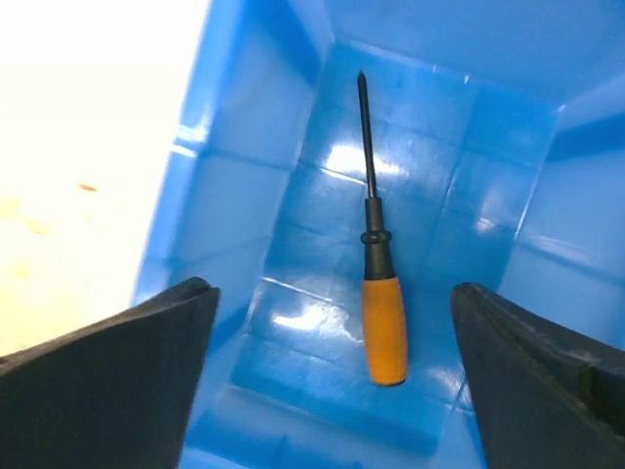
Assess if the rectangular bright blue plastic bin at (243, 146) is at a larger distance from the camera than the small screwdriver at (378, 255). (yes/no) no
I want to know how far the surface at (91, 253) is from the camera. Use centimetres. 26.6 centimetres
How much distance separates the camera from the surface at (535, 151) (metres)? 0.216 metres
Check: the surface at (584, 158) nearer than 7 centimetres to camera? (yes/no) no
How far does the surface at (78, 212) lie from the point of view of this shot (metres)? 0.265 metres
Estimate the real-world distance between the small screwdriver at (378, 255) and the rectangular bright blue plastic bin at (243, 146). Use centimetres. 9.5 centimetres
